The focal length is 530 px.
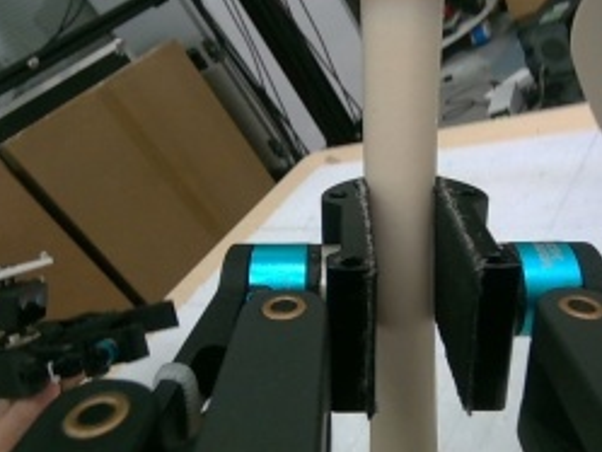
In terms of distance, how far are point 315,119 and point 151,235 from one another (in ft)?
2.68

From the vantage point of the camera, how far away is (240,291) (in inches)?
3.20

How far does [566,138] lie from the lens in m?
0.44

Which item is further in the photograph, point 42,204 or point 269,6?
point 42,204

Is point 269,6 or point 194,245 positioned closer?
point 269,6

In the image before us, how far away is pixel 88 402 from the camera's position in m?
0.06

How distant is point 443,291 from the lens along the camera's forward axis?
0.09m

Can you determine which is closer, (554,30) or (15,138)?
(554,30)

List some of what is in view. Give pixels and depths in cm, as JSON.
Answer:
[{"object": "handle", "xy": [402, 158], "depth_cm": 9.3}]

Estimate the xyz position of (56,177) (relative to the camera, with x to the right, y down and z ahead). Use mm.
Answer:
(-830, -168, 1869)

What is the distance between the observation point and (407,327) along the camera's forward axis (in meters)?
0.10

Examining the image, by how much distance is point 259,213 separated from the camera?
0.74 meters

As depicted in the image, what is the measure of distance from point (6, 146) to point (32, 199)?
0.19 m

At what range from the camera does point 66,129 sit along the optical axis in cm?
187.4

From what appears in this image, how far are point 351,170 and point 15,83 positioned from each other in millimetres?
864

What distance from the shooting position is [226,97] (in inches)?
88.33

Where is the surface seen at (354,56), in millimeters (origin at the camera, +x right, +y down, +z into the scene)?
(260, -817, 2490)

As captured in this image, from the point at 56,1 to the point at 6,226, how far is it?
4.524ft
